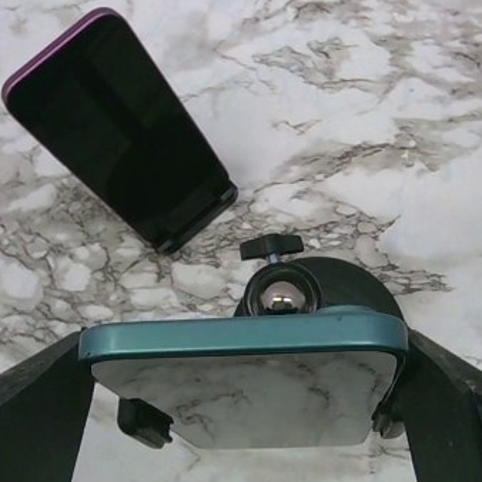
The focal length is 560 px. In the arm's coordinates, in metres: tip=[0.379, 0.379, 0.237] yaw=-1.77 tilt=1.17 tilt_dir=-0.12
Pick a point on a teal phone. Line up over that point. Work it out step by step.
Teal phone: at (280, 380)
Spot straight below the gripper: (243, 346)
Error right in the picture ≈ 0.012 m
Error up in the picture ≈ -0.011 m
Picture right, in the arm's axes = (cos(yaw), sin(yaw)) = (cos(-1.77), sin(-1.77)) = (-0.198, -0.980)
Picture up, in the arm's axes = (-sin(yaw), cos(yaw)) = (0.980, -0.198)
Move = error right × picture right + error up × picture up = 0.012 × (-0.198, -0.980) + (-0.011) × (0.980, -0.198) = (-0.013, -0.010) m
Goal = tip + move = (0.379, 0.379) + (-0.013, -0.010) = (0.366, 0.369) m
Length of the move = √((-0.013)² + (-0.010)²) = 0.016 m
Lined up to begin with (within 0.02 m)? 0.016 < 0.02, so yes
